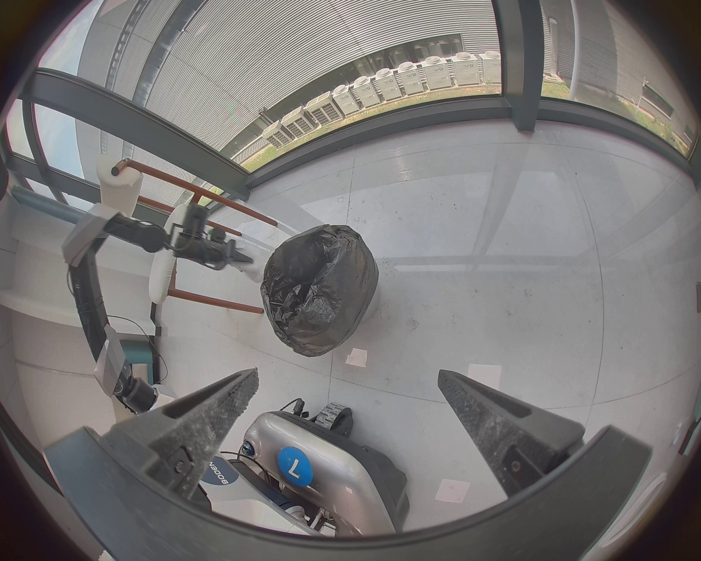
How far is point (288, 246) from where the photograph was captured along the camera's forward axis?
1.348 feet

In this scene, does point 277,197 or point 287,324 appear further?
point 277,197

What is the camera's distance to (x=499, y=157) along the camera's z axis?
429 millimetres

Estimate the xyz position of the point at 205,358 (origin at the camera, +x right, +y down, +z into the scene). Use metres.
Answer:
(-1.005, 0.530, 1.075)

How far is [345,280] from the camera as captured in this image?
0.352 meters

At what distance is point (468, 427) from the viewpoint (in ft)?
0.203

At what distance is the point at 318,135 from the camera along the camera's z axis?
73.5 cm

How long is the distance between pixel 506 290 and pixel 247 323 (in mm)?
1036

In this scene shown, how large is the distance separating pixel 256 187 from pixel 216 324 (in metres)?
0.909

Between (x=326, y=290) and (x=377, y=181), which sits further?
(x=377, y=181)

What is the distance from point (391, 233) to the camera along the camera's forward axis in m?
0.580

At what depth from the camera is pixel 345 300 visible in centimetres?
35.3

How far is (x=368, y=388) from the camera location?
1.730 feet

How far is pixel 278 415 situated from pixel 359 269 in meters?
0.431

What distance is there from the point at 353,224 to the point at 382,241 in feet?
0.456

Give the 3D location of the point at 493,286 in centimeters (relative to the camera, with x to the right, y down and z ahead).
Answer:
(37.1, 1.1, 41.1)

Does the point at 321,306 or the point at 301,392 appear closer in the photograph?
the point at 321,306

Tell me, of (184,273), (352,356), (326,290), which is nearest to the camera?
(326,290)

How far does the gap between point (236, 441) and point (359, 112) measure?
5.781 feet

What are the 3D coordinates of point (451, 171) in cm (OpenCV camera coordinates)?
(32.8, -35.5, 50.6)

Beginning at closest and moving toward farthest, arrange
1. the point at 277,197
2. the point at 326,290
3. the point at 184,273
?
the point at 326,290 → the point at 277,197 → the point at 184,273

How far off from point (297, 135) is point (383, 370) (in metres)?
1.031

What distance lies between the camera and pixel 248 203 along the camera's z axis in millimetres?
1080
